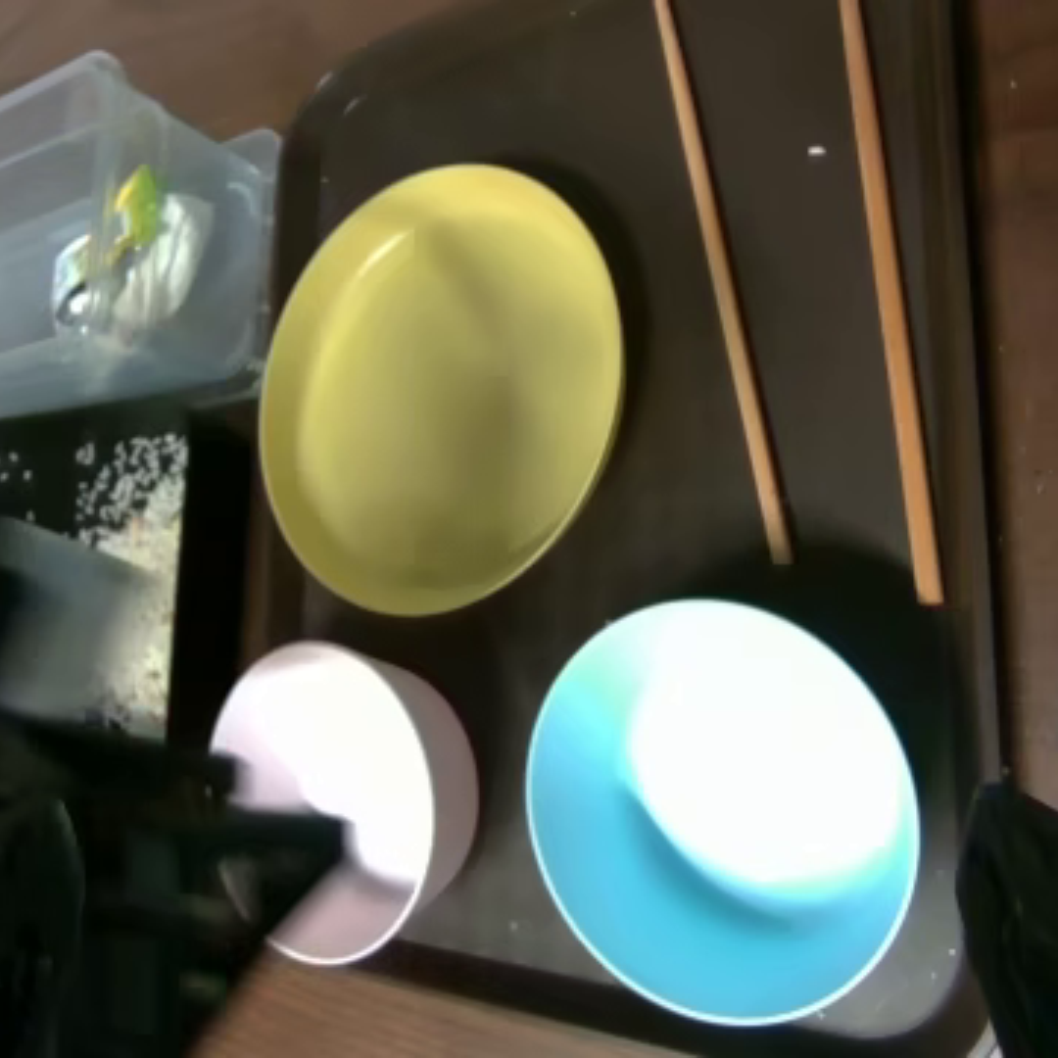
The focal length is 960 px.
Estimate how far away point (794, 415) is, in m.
0.319
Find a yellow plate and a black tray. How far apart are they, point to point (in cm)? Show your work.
Yellow plate: pixel (439, 401), depth ≈ 40.4 cm
Black tray: pixel (518, 86), depth ≈ 39.8 cm
Offset in the image plane ≈ 13.6 cm
Depth offset = 40.4 − 39.8 = 0.6 cm
Distance = √(offset in the image plane² + depth offset²) = √(13.6² + 0.6²) = 13.6 cm
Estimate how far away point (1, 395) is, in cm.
48.7
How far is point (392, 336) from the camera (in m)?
0.422
